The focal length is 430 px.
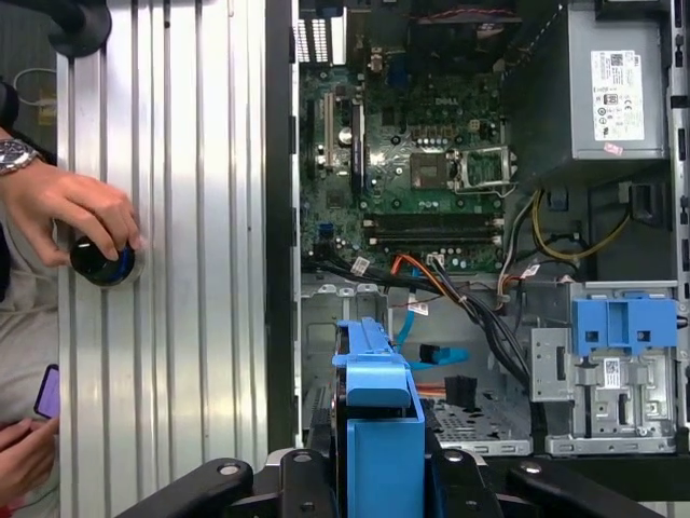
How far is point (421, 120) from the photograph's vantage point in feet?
1.642

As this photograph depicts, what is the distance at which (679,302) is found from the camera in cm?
34.5

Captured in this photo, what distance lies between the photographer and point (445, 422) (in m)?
0.423

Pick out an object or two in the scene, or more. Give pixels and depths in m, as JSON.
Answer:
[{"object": "round knob", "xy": [102, 262], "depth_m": 0.467}]

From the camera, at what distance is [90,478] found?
510 mm

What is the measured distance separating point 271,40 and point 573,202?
0.385 meters

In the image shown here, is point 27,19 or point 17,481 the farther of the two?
point 27,19

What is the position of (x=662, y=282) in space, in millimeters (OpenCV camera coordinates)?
(262, 15, 347)

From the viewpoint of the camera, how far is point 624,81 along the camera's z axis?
361 millimetres

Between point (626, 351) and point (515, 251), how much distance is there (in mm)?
174

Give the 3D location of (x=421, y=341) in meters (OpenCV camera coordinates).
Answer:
(0.093, 0.092, 0.509)

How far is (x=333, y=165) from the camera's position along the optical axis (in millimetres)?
496

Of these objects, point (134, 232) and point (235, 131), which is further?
point (235, 131)

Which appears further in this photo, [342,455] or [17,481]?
[17,481]

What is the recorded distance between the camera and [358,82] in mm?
504

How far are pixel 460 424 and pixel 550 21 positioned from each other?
1.274 ft

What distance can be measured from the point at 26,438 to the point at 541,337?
27.08 inches

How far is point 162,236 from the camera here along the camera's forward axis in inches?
20.45
